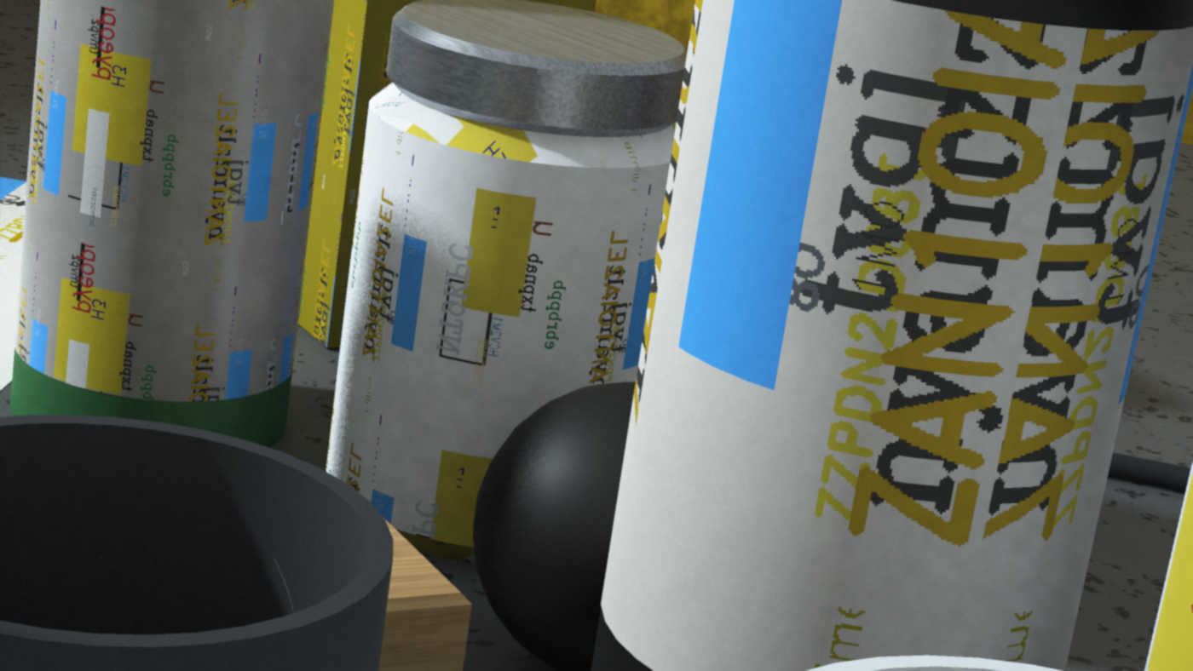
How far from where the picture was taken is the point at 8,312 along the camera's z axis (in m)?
0.628

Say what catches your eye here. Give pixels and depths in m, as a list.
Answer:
- jar [495,243]: 0.493 m

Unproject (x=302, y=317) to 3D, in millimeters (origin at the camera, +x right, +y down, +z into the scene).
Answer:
(-76, -5, 648)

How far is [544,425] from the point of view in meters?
0.459

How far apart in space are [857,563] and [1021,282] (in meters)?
0.048

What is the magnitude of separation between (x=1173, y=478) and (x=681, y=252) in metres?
0.283

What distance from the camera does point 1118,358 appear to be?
375mm

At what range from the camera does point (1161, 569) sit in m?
0.573

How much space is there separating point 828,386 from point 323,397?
0.857 feet

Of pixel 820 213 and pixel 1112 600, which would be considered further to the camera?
pixel 1112 600

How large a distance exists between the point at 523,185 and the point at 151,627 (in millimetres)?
170

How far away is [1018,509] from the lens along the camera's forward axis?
370 mm

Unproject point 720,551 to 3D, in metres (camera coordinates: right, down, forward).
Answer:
(0.019, 0.032, 0.375)

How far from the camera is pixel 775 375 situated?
0.364 m

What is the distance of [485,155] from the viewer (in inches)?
19.24

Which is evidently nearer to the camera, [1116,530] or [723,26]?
[723,26]

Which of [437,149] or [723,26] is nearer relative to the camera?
[723,26]

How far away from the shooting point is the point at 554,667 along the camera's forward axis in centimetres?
46.5
